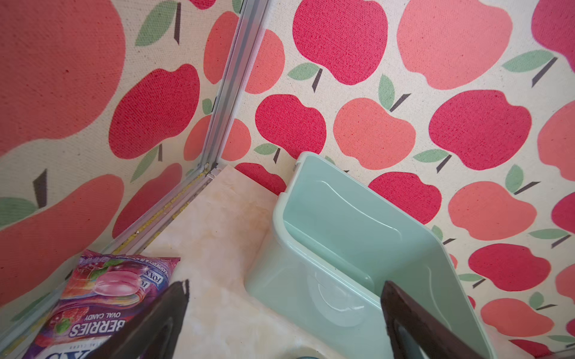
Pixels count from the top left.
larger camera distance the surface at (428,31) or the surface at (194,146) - the surface at (194,146)
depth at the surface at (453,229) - 20.8 inches
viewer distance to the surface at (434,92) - 15.8 inches
